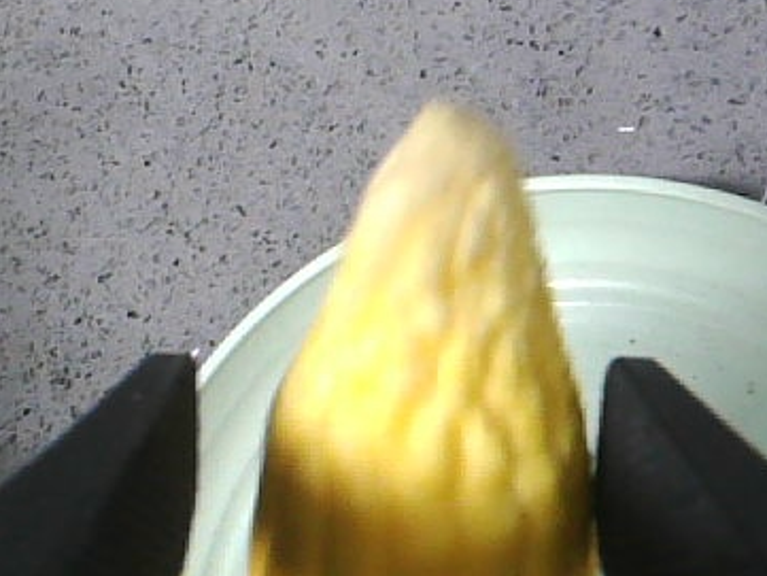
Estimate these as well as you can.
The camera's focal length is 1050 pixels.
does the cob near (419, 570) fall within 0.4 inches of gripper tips nope
